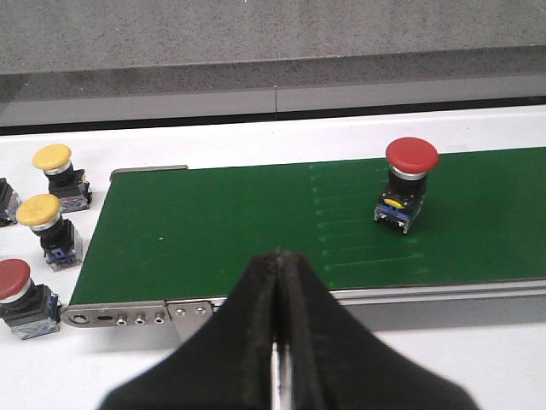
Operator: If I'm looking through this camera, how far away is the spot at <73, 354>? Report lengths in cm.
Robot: around 36.6 centimeters
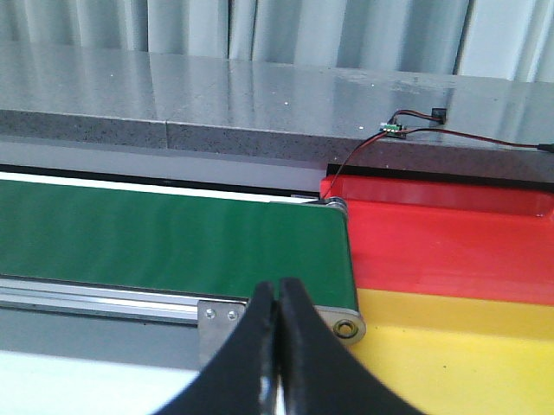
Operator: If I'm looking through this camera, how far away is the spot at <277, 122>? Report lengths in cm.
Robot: around 60.2 centimeters
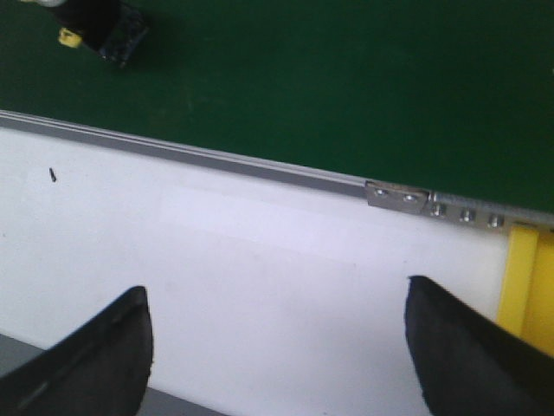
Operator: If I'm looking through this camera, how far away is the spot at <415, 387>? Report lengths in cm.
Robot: around 27.3 centimeters
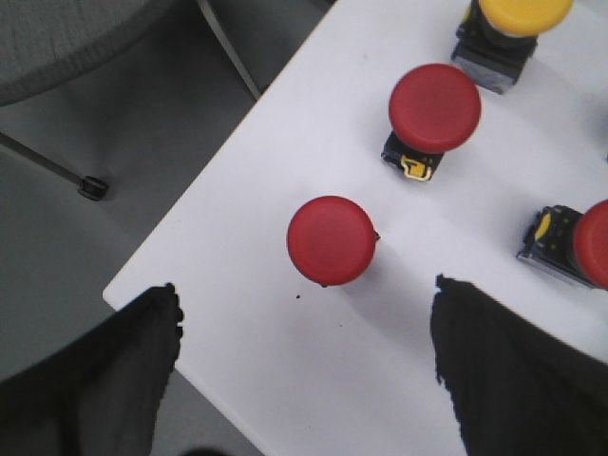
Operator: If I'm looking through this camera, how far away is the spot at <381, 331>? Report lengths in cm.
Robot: around 26.3 centimeters
